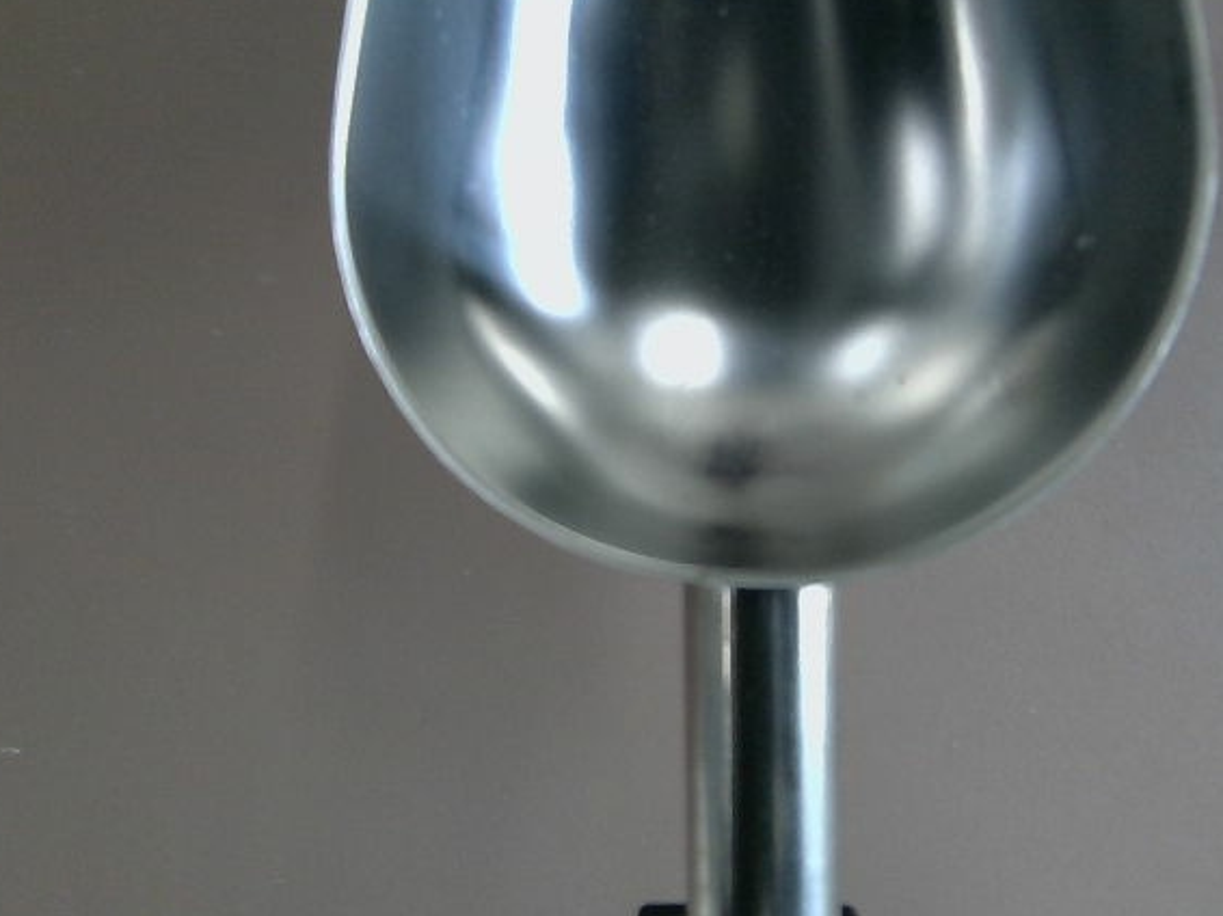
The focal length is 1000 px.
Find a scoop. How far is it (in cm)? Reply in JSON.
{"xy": [772, 236], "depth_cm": 13.5}
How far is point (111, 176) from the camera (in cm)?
29.7
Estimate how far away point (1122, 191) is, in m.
0.14
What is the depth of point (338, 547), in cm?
32.3
